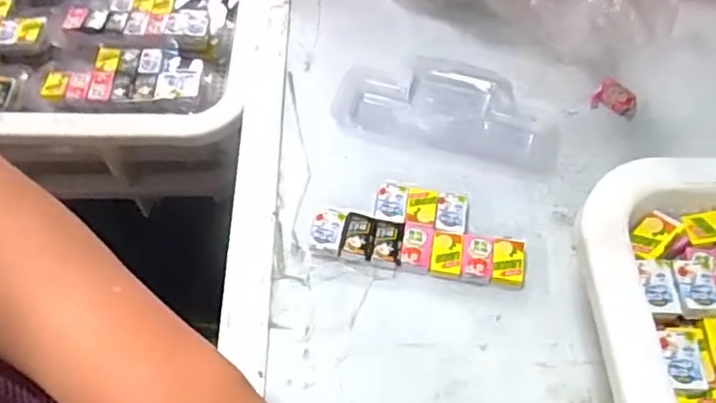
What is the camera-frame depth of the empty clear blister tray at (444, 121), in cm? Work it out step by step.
Edges: (338, 85), (558, 132)
Actual size parallel to the image plane ~ 14.4 cm
Size in pixels = sqrt((558 - 338)**2 + (132 - 85)**2) = 225 px
Focal length ~ 630 px
Depth = focal length * actual size / size in pixels = 630 * 14.4 / 225 = 40.3 cm
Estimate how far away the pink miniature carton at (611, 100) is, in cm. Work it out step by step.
Edges: (591, 96), (636, 108)
Actual size parallel to the image plane ~ 3.0 cm
Size in pixels = sqrt((636 - 591)**2 + (108 - 96)**2) = 47 px
Depth = focal length * actual size / size in pixels = 630 * 3.0 / 47 = 40.2 cm
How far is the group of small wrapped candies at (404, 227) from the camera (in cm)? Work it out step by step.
Edges: (315, 213), (525, 248)
Actual size parallel to the image plane ~ 12.0 cm
Size in pixels = sqrt((525 - 315)**2 + (248 - 213)**2) = 213 px
Depth = focal length * actual size / size in pixels = 630 * 12.0 / 213 = 35.5 cm
